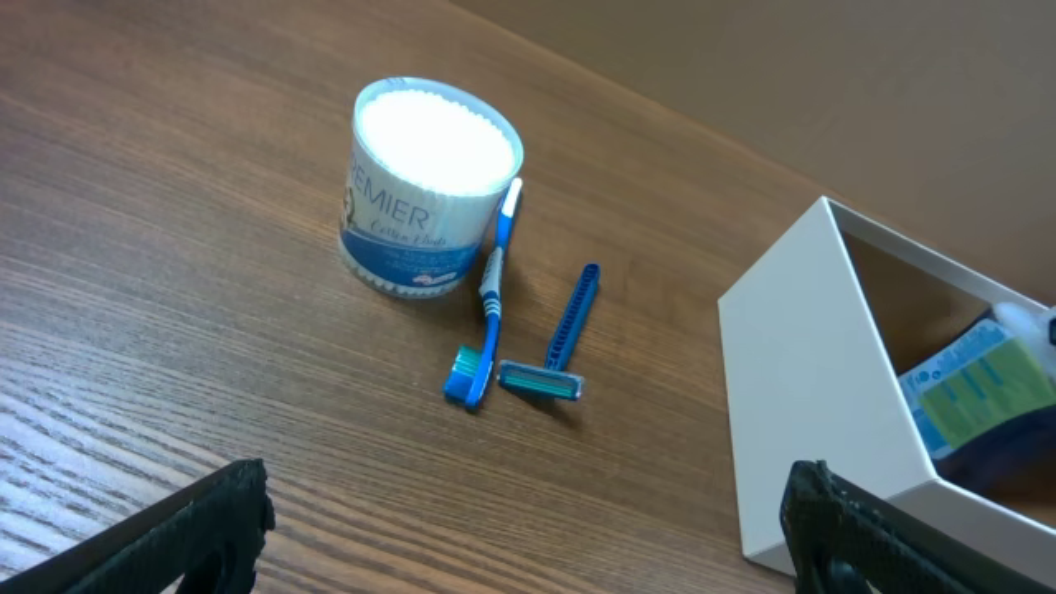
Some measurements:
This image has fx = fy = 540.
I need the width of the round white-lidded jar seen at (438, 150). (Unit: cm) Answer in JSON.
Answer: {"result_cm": 7.0}
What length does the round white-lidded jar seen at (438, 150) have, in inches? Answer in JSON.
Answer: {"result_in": 4.3}
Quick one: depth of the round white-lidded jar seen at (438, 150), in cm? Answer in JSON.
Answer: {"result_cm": 24.7}
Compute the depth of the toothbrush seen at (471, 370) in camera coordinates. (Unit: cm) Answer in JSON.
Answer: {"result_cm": 25.9}
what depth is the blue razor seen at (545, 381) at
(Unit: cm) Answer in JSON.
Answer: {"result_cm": 26.8}
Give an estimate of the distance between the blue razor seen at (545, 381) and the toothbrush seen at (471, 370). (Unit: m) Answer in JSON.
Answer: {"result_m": 0.038}
